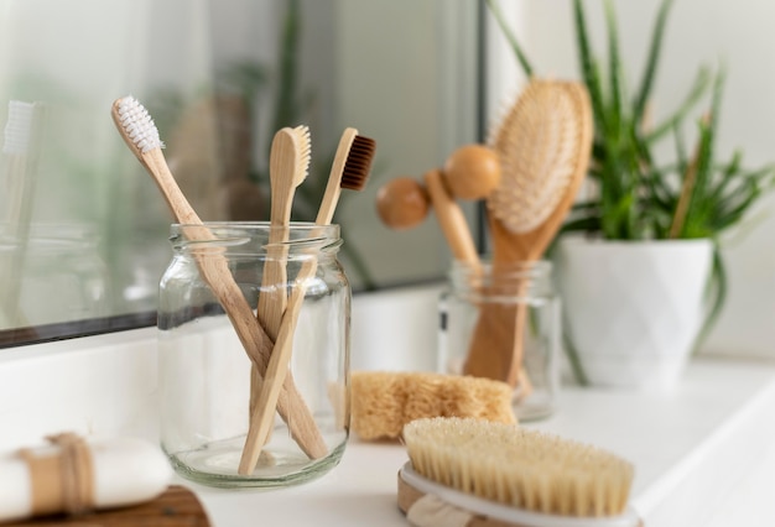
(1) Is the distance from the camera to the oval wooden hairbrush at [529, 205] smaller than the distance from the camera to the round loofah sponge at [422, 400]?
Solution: no
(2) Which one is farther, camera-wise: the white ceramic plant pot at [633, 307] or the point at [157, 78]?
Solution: the white ceramic plant pot at [633, 307]
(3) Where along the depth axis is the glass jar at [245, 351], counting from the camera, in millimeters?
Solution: 742 mm
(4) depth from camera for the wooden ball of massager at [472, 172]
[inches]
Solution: 36.1 in
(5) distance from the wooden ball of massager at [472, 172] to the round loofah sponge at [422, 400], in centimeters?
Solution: 17.6 cm
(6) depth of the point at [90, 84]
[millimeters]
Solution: 817 mm
